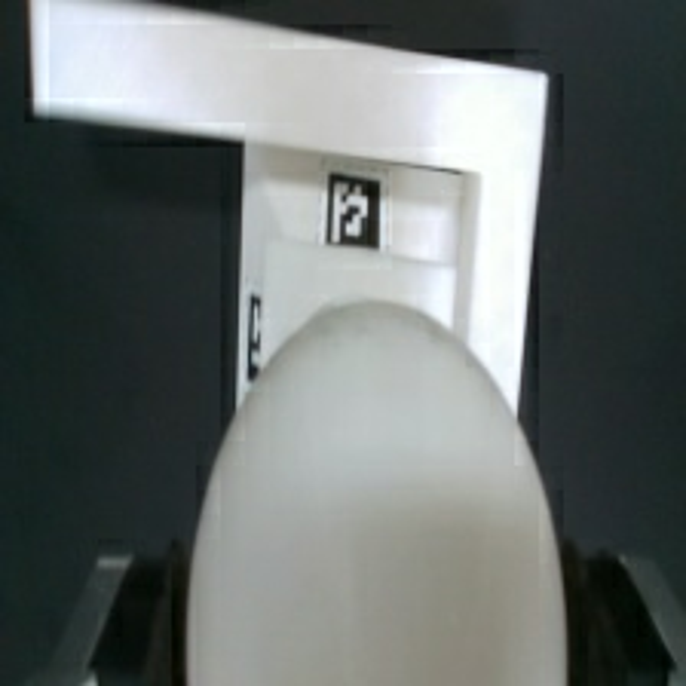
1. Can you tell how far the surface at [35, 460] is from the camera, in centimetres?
Roughly 20.5 centimetres.
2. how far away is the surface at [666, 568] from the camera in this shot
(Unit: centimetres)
I'd estimate 22.1 centimetres.
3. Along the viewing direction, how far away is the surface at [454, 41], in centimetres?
Looks like 18.8 centimetres.
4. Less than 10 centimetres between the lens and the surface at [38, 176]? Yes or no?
no
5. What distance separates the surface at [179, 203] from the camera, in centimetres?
19.3 centimetres.
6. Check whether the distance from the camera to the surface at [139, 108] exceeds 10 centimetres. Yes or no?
yes
